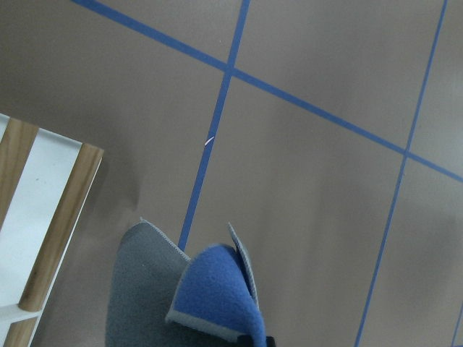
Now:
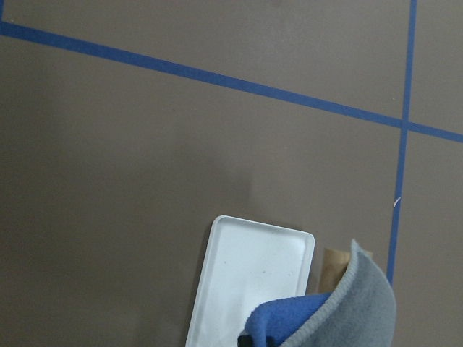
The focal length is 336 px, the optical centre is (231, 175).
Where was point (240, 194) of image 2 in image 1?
[19, 92]
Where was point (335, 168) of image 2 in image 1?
[143, 92]
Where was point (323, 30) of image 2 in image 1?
out of view
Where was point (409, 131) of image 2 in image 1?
[232, 77]
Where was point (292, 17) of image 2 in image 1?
out of view
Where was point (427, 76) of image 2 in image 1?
[261, 29]
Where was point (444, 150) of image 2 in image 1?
[268, 104]
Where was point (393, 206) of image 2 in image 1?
[205, 145]
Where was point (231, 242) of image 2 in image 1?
out of view
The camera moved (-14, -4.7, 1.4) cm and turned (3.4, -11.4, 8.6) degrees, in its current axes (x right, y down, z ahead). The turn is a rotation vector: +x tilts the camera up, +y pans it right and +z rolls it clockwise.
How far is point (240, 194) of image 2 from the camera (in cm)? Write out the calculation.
Same point in image 1: (19, 92)
Lens distortion: small
Without the rotation = (19, 92) rotated by (-3.4, 11.4, -8.6) degrees = (97, 144)
Shift in x = 97 - 240 = -143 px
Pixels from centre = 97 - 231 = -134 px
Depth = (focal length * move right - pixels from centre * move ahead) / shift = (336 * (-14) - (-134) * 1.4) / (-143) = (-4704 - (-187.6)) / (-143) = -4516.4 / (-143) = 31.6 cm
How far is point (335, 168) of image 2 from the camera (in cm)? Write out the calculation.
Same point in image 1: (143, 92)
Lens distortion: small
Without the rotation = (143, 92) rotated by (-3.4, 11.4, -8.6) degrees = (203, 124)
Shift in x = 203 - 335 = -132 px
Pixels from centre = 203 - 231 = -28 px
Depth = (focal length * move right - pixels from centre * move ahead) / shift = (336 * (-14) - (-28) * 1.4) / (-132) = (-4704 - (-39.2)) / (-132) = -4664.8 / (-132) = 35.3 cm
